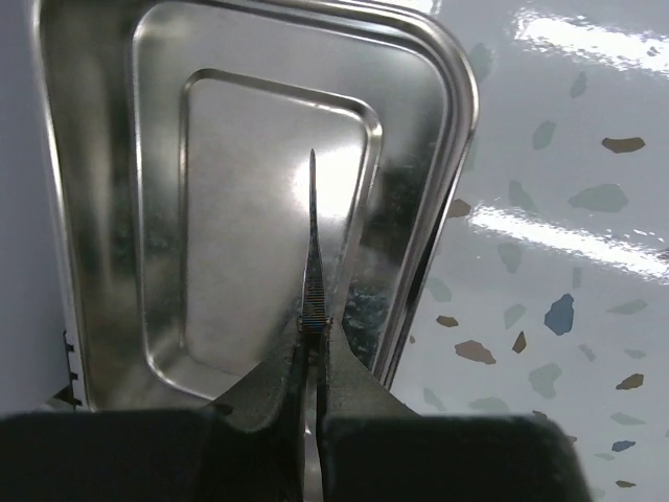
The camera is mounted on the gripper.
true distance the point at <35, 209> to the point at <271, 33>:
18 centimeters
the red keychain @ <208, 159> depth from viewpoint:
can't see any red keychain
the point at <589, 33> camera depth:
14 centimeters
